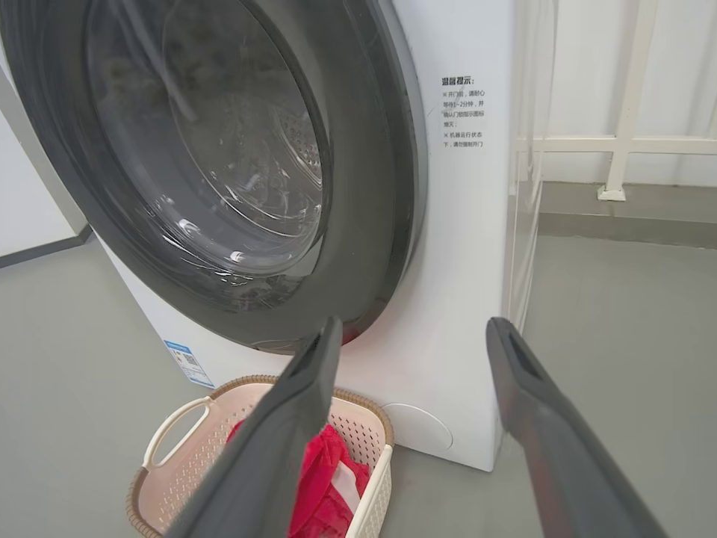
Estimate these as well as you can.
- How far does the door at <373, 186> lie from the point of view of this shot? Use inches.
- about 11.1 in
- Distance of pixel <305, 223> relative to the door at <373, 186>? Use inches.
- about 5.7 in
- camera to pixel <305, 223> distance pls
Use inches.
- about 16.0 in
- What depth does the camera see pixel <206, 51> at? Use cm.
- about 34.5 cm
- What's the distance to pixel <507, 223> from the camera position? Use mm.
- about 281 mm
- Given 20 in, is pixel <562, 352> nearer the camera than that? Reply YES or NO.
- NO
